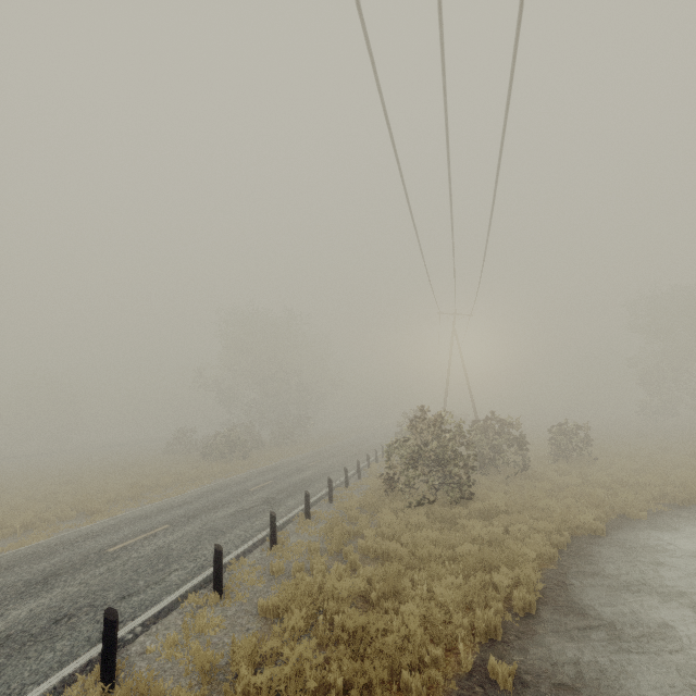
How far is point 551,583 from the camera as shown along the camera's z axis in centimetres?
775

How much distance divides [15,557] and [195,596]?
686cm

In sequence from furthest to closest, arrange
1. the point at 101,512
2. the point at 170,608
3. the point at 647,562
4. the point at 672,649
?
the point at 101,512
the point at 647,562
the point at 170,608
the point at 672,649

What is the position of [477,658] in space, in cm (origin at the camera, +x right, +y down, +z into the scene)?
(209, 499, 559)

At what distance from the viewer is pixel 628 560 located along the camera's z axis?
8750 mm

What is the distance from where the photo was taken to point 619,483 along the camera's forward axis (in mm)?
14094

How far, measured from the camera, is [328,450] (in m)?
32.2

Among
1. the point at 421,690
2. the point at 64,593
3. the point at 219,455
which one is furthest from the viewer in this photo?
the point at 219,455

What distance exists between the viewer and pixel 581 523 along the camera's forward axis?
10594 millimetres

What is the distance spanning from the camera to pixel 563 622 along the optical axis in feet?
21.1

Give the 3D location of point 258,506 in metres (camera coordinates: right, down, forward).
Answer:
(-3.59, 6.33, 13.93)

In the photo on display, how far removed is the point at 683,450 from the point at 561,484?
14055 millimetres

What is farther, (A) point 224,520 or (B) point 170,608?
(A) point 224,520

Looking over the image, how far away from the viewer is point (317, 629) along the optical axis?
19.8 ft

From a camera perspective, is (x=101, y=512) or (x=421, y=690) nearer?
(x=421, y=690)

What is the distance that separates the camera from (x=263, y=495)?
15.7 meters

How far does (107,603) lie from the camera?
7.10 m

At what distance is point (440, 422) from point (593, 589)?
268 inches

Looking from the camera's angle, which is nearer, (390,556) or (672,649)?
(672,649)

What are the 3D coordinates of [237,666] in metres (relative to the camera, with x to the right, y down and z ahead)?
(-1.58, 4.56, 4.99)
